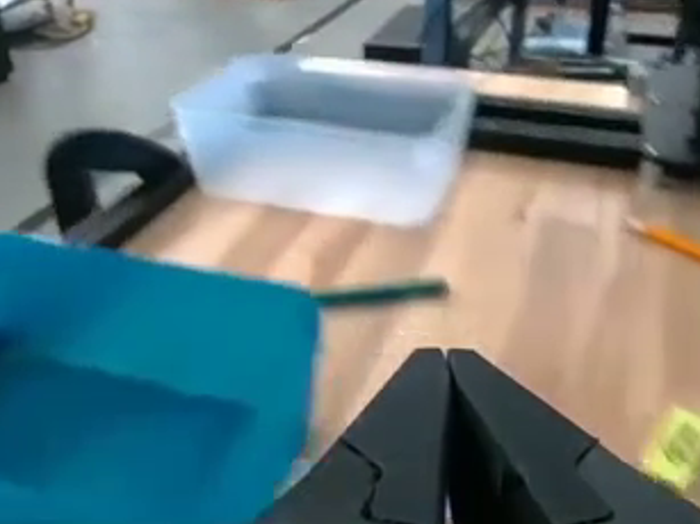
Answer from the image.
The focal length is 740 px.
> For this image, is pixel (x=589, y=208) less than 200 mm away from the camera?
No.
> What's the distance between pixel (x=500, y=144) and pixel (x=589, y=208) in millimetres? A rough figure will do.
104 mm.
> farther from camera: pixel (x=80, y=427) or pixel (x=411, y=199)?
Pixel (x=411, y=199).
> Pixel (x=479, y=115) and pixel (x=411, y=199): distance in millimetres? A rough figure will do.
171 mm.
> please estimate depth for pixel (x=479, y=115)
In millimetres, please. A rough figure will do.
609 mm.
> Range to pixel (x=685, y=461) in millimetres? A rough figure will do.
304 mm.
> Pixel (x=552, y=390) is how far from pixel (x=685, y=461) in millimetres? A rough figure will do.
67 mm.
> What depth would a depth sensor at the camera report for pixel (x=552, y=390) in millimetres? A rough figure will do.
350 mm.
